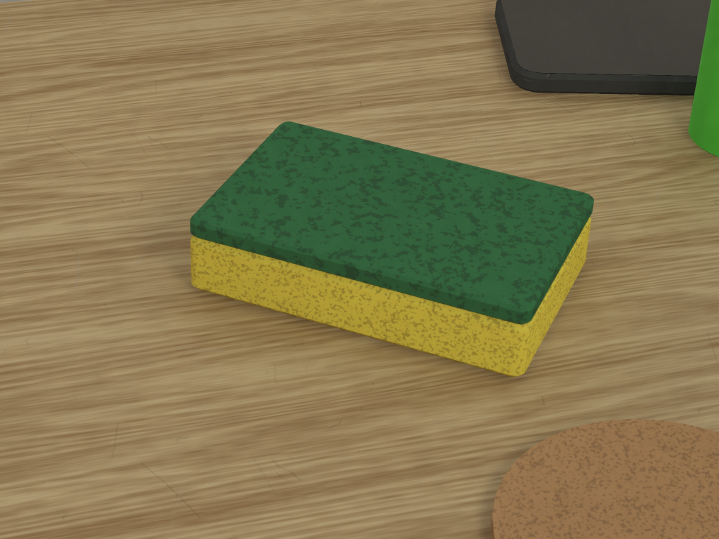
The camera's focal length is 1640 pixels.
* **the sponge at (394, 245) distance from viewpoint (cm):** 48.2
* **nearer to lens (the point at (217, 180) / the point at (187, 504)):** point at (187, 504)
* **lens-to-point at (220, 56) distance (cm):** 63.4
